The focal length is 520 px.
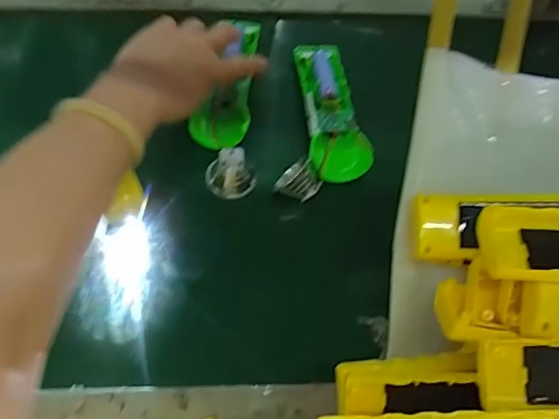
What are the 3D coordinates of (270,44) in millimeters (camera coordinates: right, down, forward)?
(-10, -172, 547)

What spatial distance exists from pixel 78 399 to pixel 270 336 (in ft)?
0.558

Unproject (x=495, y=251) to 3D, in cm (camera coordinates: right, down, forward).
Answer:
(12.1, 2.4, 29.8)

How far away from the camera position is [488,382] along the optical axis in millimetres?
281

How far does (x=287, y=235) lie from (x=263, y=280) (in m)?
0.045

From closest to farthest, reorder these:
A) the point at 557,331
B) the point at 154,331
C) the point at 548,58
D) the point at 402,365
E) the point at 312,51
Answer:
the point at 557,331 < the point at 402,365 < the point at 154,331 < the point at 312,51 < the point at 548,58

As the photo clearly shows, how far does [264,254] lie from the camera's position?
0.472 metres

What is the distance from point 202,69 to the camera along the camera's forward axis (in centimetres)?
41.0

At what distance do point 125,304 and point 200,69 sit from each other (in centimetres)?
20.6

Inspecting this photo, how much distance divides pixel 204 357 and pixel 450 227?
241 millimetres

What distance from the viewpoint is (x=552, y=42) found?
2.068 feet

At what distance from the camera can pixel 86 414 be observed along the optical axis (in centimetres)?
33.8

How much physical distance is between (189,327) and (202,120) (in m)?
0.185

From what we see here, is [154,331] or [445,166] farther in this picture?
[154,331]

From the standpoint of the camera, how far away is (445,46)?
327mm

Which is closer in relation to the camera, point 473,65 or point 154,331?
point 473,65

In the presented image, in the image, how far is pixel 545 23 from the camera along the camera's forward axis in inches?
24.45

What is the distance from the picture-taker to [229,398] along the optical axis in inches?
13.89

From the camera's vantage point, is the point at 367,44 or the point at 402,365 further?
the point at 367,44

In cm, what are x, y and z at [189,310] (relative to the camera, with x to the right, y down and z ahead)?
(-7.9, 8.9, 45.9)

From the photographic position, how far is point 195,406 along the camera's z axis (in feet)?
1.141

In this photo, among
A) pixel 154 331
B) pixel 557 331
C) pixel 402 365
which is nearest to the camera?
pixel 557 331

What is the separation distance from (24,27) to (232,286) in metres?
0.548
